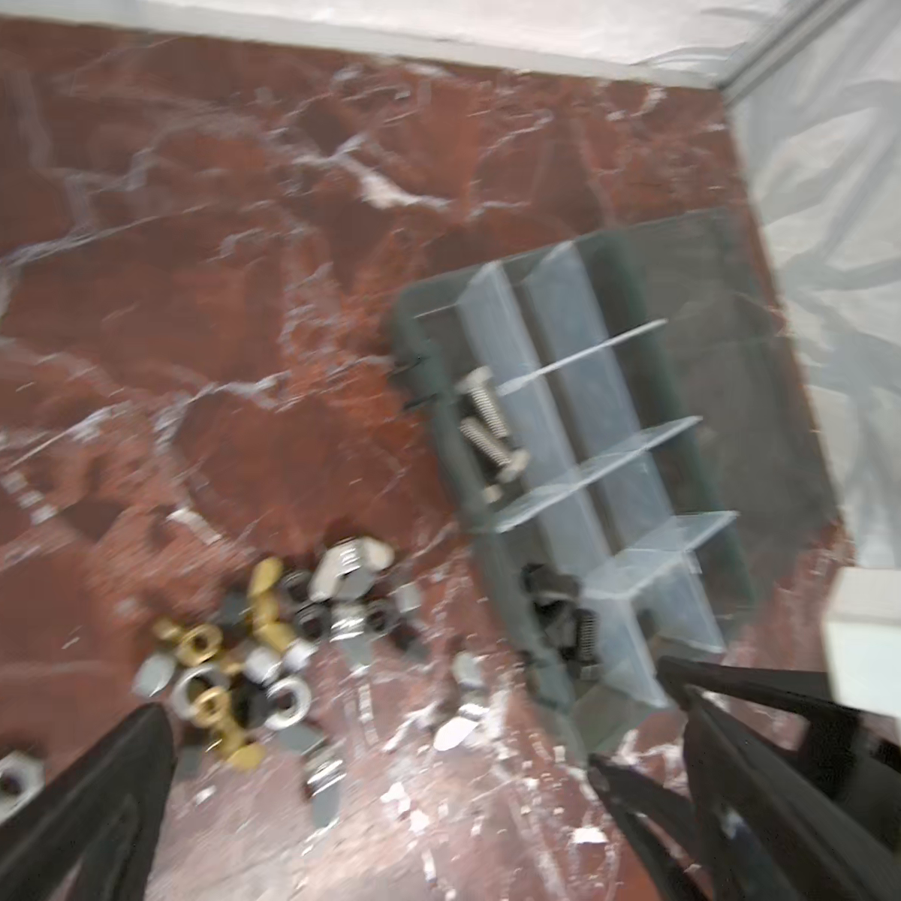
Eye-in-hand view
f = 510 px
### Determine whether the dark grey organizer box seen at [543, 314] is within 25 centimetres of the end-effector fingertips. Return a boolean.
False

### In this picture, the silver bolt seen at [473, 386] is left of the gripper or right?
Right.

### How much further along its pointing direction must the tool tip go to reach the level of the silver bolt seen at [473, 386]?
26.3 centimetres.

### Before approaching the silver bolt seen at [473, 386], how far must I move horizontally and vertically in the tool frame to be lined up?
2.9 centimetres right, 3.2 centimetres down.

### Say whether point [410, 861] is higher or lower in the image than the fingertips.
Lower.

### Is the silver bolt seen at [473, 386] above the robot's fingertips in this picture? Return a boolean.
True.

